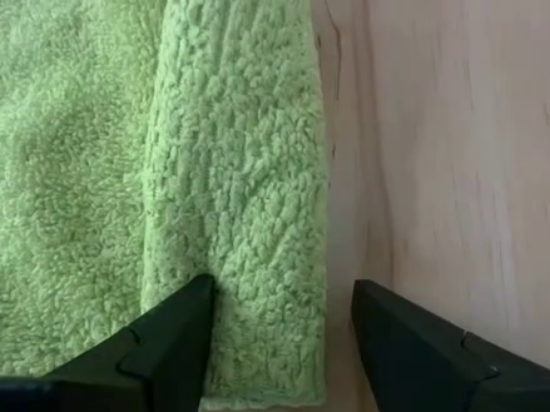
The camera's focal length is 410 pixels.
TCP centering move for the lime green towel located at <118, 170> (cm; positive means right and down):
-4.9, -3.2
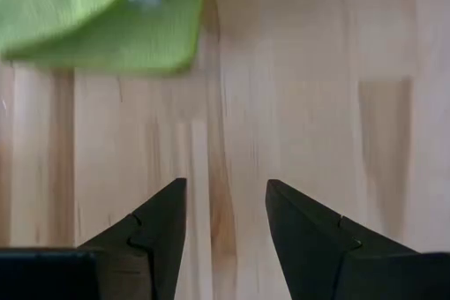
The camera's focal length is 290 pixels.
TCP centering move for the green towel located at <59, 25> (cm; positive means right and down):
-9.7, -6.4
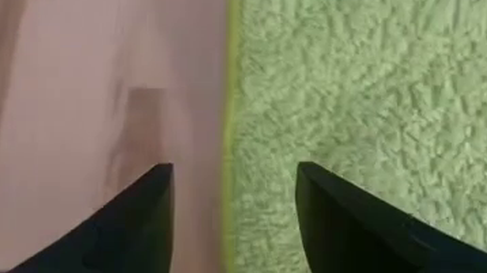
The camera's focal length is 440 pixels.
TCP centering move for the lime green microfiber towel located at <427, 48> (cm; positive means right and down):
+6.2, -2.5
